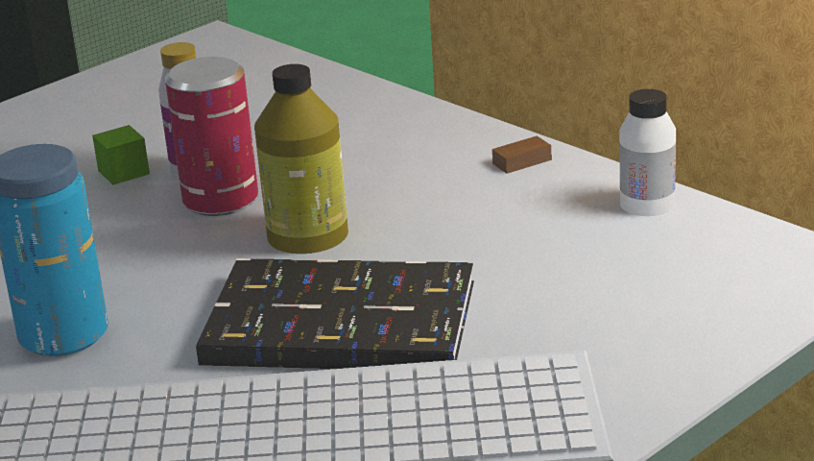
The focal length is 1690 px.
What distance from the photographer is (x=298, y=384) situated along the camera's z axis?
117.3 centimetres

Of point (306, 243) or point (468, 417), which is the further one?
point (306, 243)

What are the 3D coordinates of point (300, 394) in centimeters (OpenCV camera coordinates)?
(-7.3, 11.2, 116.2)

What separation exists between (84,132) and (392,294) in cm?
47.1

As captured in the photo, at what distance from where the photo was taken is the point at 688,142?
1868 mm

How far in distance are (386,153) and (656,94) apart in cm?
27.6

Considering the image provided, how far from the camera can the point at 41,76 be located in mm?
3189

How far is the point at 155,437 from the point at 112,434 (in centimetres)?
3.0

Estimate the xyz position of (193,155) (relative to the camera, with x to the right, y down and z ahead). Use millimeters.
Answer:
(-178, -63, 1413)

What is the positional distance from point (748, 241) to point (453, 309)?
26.0 centimetres

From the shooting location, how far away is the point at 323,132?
133.2cm

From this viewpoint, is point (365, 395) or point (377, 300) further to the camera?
point (377, 300)

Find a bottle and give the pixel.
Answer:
(300, 166)

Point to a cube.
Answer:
(121, 155)

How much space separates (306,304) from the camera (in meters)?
1.27

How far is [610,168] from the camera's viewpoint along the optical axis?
1.47m

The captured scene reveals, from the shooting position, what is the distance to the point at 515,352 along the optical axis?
1.22m

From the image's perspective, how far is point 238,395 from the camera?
1166 mm
